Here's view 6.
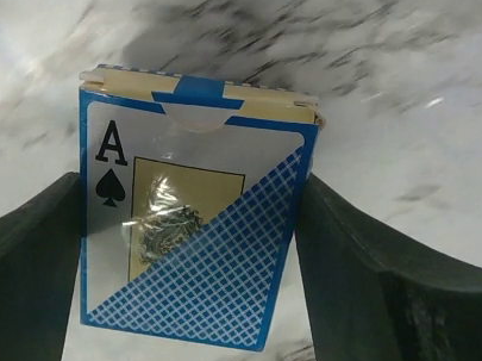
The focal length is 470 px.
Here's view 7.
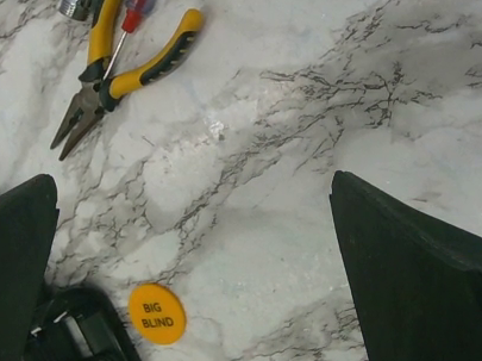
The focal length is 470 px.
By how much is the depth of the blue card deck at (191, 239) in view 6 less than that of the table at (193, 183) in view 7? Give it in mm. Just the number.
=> 180
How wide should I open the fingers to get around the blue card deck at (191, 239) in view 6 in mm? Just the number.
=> 61
